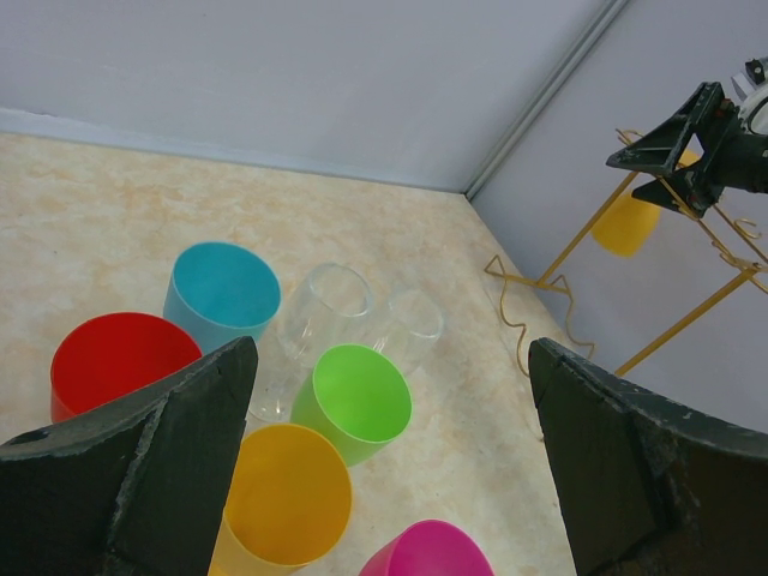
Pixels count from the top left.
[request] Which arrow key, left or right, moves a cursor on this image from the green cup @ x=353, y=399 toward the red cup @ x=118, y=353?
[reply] Left
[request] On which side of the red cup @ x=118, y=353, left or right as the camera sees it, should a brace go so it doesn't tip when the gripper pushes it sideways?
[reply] Left
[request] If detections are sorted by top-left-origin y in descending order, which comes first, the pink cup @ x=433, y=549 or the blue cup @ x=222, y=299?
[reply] The pink cup
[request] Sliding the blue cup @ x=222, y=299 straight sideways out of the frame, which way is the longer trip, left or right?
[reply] Right
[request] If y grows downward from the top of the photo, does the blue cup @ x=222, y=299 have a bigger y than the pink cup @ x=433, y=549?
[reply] No
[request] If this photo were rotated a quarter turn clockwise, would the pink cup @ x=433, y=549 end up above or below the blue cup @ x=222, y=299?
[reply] Below
